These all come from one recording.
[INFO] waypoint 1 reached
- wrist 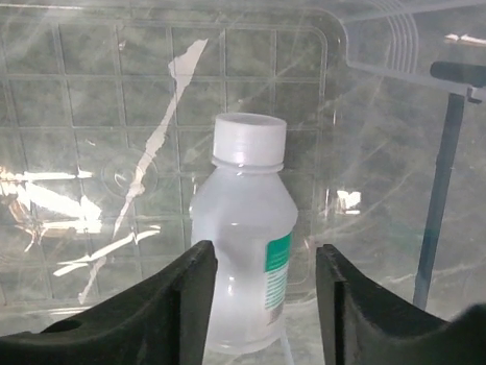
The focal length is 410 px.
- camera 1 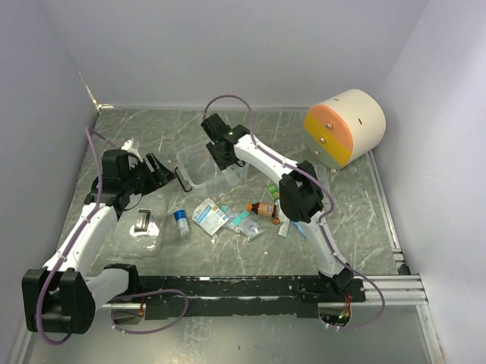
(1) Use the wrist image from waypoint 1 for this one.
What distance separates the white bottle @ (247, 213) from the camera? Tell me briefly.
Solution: Somewhere near 154 mm.
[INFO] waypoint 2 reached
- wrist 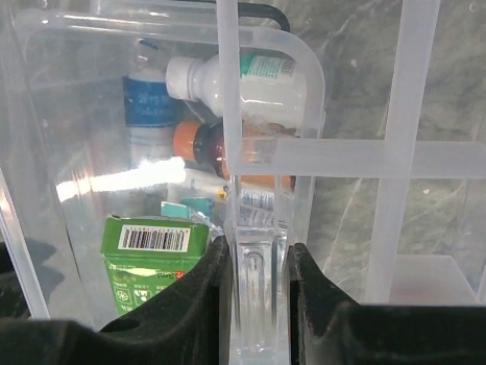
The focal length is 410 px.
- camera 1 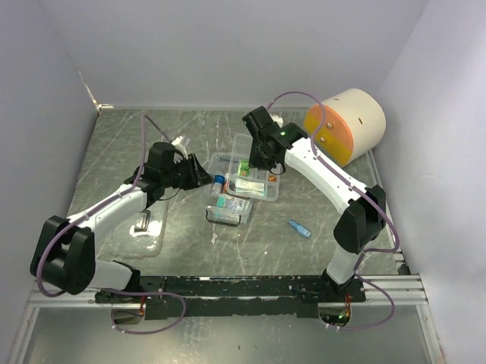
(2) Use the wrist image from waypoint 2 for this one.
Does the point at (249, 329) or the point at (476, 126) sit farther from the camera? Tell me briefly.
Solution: The point at (476, 126) is the more distant one.
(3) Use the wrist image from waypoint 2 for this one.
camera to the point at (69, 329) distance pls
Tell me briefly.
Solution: Somewhere near 40 mm.
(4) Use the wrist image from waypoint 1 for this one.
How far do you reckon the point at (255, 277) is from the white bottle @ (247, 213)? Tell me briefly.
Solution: It's about 25 mm.
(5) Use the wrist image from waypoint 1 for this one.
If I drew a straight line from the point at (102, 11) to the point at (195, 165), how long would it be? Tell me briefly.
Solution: That's roughly 73 mm.
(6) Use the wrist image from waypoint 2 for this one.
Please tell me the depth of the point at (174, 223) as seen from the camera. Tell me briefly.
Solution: I'd estimate 140 mm.
